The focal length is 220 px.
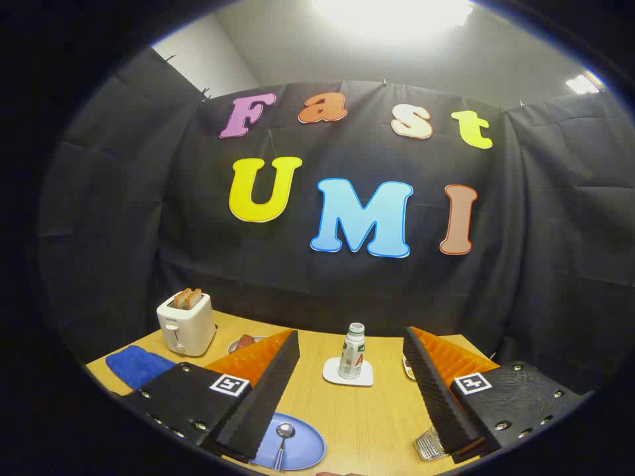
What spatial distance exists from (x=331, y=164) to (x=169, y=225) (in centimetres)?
89.0

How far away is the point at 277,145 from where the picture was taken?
844 millimetres

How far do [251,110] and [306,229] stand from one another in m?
0.775

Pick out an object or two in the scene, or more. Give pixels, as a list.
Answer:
- wire holder (426, 444)
- table (362, 416)
- blue plate (303, 449)

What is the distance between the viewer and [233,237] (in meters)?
0.876

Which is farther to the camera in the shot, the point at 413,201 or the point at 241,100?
the point at 241,100

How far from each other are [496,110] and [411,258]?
104.5 centimetres

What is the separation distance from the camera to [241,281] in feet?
2.869

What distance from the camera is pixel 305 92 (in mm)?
828

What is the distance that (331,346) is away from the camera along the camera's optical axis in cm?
71.0

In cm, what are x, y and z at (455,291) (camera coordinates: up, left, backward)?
(-24.3, -54.1, -71.1)

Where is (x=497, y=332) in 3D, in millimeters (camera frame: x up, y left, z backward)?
(-487, -782, -625)

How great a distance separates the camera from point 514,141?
595mm

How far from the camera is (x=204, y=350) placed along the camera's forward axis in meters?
0.543

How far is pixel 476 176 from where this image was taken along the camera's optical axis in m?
0.684

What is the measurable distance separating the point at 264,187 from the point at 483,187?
906 mm

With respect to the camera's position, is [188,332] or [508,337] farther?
[508,337]

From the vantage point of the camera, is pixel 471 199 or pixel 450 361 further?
pixel 471 199
